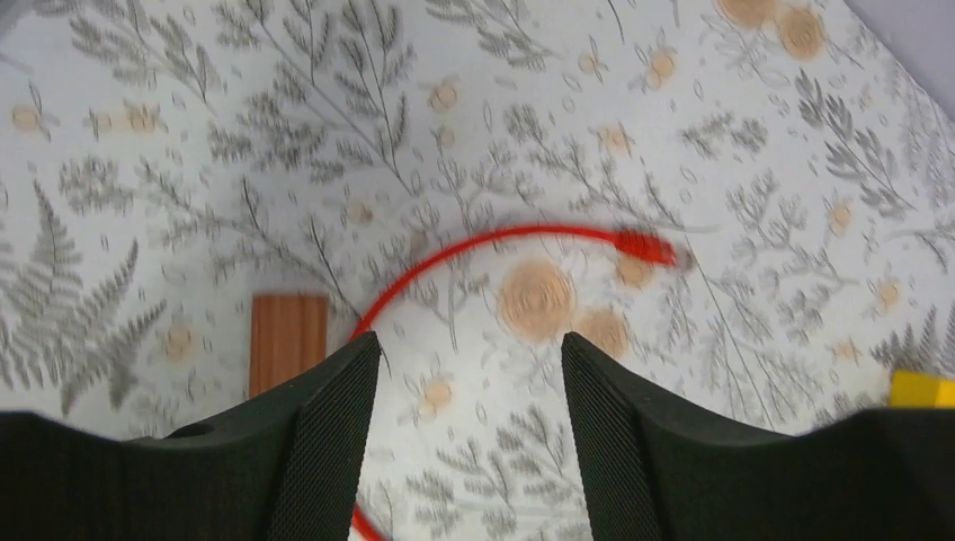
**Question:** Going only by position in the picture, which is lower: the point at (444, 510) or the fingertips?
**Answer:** In the picture, the point at (444, 510) appears lower than the fingertips.

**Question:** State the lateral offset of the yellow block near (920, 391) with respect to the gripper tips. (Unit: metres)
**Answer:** From here, 0.253 metres right.

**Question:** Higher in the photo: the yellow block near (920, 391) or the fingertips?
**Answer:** The fingertips are higher in the photo.

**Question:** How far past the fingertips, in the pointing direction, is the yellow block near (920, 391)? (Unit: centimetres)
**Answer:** 4.3 centimetres along the approach axis.

